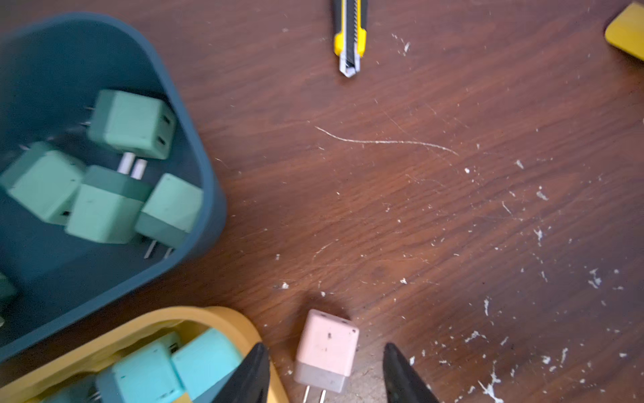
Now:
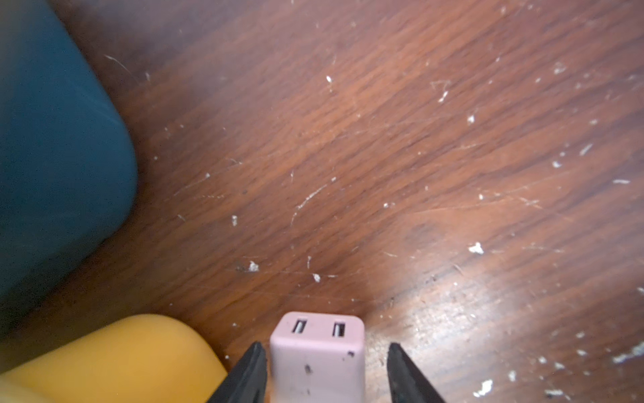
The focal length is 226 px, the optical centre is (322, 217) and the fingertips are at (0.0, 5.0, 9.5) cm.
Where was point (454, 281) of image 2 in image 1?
[394, 298]
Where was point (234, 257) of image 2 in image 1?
[273, 279]
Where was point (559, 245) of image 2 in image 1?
[437, 281]
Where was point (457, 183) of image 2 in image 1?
[394, 248]
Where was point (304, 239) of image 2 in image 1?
[318, 271]
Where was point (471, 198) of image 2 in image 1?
[400, 256]
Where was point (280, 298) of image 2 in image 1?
[299, 306]
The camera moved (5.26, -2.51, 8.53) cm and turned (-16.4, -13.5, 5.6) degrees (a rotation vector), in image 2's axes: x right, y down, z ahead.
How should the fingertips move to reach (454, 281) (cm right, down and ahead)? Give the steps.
In image 1: (394, 298)
Lens distortion: small, but non-square pixels can throw off triangulation
Depth ≈ 10.1 cm
Right of the camera ≈ 5.9 cm
Down from the camera ≈ 2.6 cm
From the fingertips = (right, down, depth) − fingertips = (5.9, 2.6, 10.1) − (0.0, 5.0, 9.5) = (5.9, -2.4, 0.6) cm
If I closed now, would that point be between the fingertips? no
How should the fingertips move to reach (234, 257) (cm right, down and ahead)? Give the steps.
In image 1: (273, 279)
Lens distortion: small
Corrected for the turn = (273, 279) rotated by (16.4, 13.5, -5.6) degrees = (331, 214)
Disparity in x = 331 − 234 = 97 px
Pixels from centre = 331 − 322 = 9 px
Depth = (focal length × move right − pixels from centre × move ahead) / disparity = (226 × 5.26 − 9 × 8.53) / 97 = (1188.76 − 76.77) / 97 = 1111.99 / 97 = 11.5 cm
Right of the camera = (x − centre x) × depth / focal length = (234 − 322) × 11.5 / 226 = -4.5 cm
Down from the camera = (y − centre y) × depth / focal length = (257 − 217) × 11.5 / 226 = 2.0 cm
From the fingertips = (right, down, depth) − fingertips = (-4.5, 2.0, 11.5) − (0.0, 5.0, 9.5) = (-4.5, -3.0, 2.0) cm
If I closed now, would that point be between the fingertips? no
